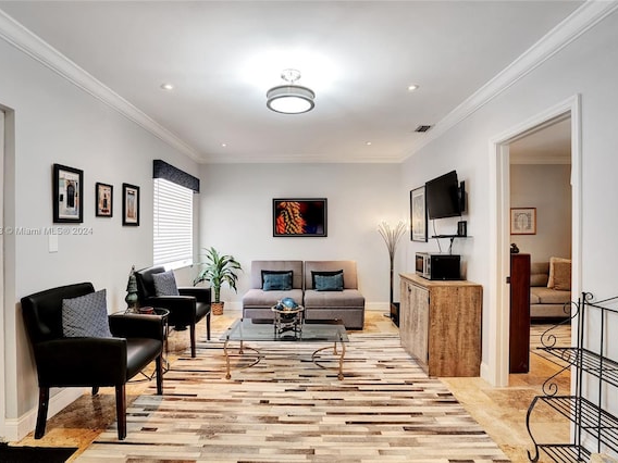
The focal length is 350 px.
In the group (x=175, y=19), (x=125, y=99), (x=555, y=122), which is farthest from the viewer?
(x=125, y=99)

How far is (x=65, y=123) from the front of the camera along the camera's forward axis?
2.65m

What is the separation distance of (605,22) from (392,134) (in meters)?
2.65

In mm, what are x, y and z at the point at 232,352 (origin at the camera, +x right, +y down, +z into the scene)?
(-835, 1316, 3824)

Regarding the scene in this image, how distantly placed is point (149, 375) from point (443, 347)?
2.75m

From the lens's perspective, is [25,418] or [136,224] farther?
[136,224]

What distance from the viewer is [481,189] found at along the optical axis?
10.8ft

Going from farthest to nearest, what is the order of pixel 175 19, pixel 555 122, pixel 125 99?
pixel 125 99 → pixel 555 122 → pixel 175 19

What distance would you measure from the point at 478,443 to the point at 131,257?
11.3ft

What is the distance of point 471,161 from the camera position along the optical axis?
11.4 feet

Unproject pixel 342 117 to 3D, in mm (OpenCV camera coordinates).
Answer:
(359, -1237, 3860)

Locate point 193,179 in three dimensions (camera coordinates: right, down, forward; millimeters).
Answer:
(-1782, -794, 5395)

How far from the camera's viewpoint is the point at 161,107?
11.5ft

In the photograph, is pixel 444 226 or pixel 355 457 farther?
pixel 444 226

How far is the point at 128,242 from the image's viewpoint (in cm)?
365

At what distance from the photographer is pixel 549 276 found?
5544 mm

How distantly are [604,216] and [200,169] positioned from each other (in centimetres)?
537

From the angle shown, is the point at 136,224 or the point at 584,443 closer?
the point at 584,443

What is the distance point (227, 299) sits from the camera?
235 inches

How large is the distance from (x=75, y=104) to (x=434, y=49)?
273 centimetres

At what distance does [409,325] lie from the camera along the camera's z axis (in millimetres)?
3804

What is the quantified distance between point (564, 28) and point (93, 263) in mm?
3792

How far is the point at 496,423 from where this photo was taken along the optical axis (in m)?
2.51
